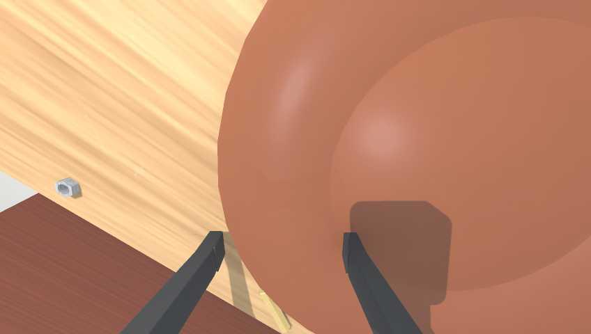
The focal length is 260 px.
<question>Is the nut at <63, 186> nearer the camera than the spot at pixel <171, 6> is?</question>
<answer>no</answer>
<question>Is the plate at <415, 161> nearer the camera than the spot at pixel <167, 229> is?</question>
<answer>yes</answer>
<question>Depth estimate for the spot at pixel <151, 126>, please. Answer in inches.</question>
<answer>Somewhere near 5.5 in.</answer>
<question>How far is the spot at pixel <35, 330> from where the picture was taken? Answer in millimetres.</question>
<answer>Roughly 362 mm from the viewpoint.</answer>
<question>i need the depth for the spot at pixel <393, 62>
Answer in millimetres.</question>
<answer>I'd estimate 118 mm.</answer>
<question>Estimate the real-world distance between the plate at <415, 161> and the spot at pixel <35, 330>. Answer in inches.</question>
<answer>I get 20.7 in.</answer>
